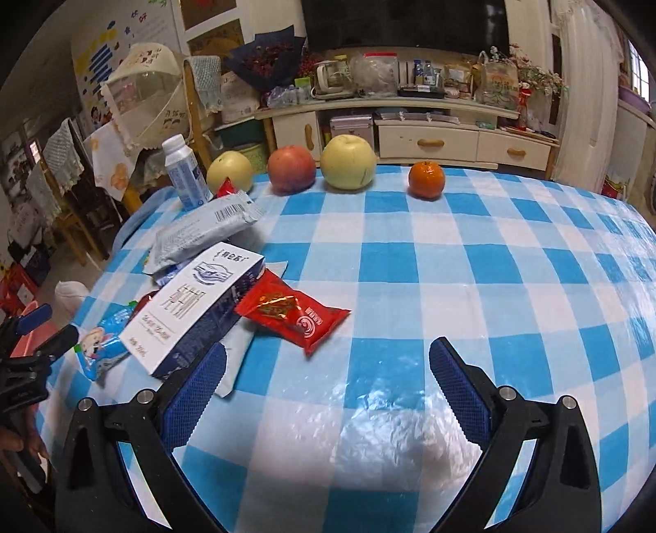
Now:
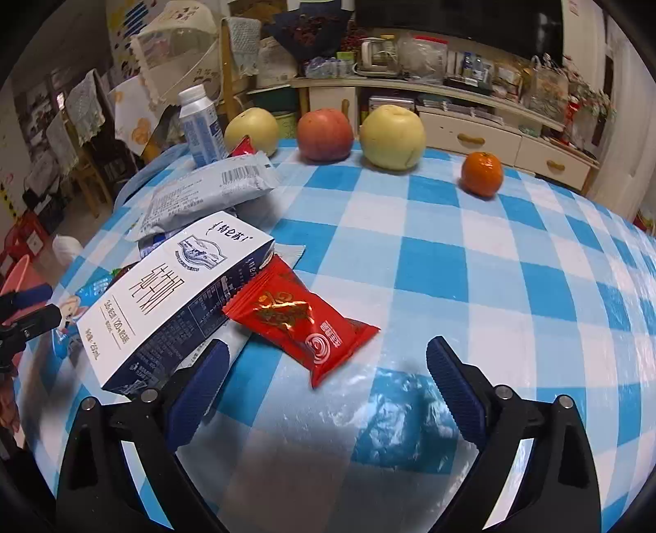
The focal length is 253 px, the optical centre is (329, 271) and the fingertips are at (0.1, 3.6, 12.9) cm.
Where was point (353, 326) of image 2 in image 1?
[330, 310]
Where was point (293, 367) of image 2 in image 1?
[290, 347]
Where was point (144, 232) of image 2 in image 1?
[160, 265]
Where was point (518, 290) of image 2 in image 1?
[463, 268]
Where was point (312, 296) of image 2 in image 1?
[297, 292]
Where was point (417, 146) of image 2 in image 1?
[368, 166]
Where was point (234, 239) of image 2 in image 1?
[235, 260]
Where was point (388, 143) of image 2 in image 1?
[343, 168]
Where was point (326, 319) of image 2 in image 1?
[309, 306]
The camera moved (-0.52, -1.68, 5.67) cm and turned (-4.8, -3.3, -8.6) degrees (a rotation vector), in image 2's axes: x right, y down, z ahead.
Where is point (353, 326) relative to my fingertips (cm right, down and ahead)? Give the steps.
Match in image 1: (330, 310)
Lens distortion: small
Without the rotation = (330, 310) rotated by (4.8, 3.3, 8.6) degrees = (340, 289)
Parallax in y = 289 − 326 = -37 px
Pixels from centre = 289 − 271 = 18 px
Depth = (focal length × move down − pixels from centre × move ahead) ÷ parallax = (253 × (-1.68) − 18 × 5.67) ÷ (-37) = (-425.04 − 102.06) ÷ (-37) = -527.1 ÷ (-37) = 14.2 cm
Right of the camera = (x − centre x) × depth ÷ focal length = (353 − 329) × 14.2 ÷ 253 = 1.3 cm
Down from the camera = (y − centre y) × depth ÷ focal length = (326 − 271) × 14.2 ÷ 253 = 3.1 cm
Offset = (right, down, depth) − fingertips = (1.3, 3.1, 14.2) − (0.1, 3.6, 12.9) = (1.2, -0.5, 1.3) cm
Between the fingers? maybe
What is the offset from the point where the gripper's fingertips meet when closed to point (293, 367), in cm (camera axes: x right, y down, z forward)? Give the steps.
Match in image 1: (290, 347)
Lens distortion: small
Without the rotation = (290, 347) rotated by (4.8, 3.3, 8.6) degrees = (296, 319)
Parallax in y = 319 − 367 = -48 px
Pixels from centre = 319 − 271 = 48 px
Depth = (focal length × move down − pixels from centre × move ahead) ÷ parallax = (253 × (-1.68) − 48 × 5.67) ÷ (-48) = (-425.04 − 272.16) ÷ (-48) = -697.2 ÷ (-48) = 14.5 cm
Right of the camera ≈ -2.2 cm
Down from the camera ≈ 5.8 cm
Offset = (right, down, depth) − fingertips = (-2.2, 5.8, 14.5) − (0.1, 3.6, 12.9) = (-2.3, 2.2, 1.6) cm
Between the fingers? no
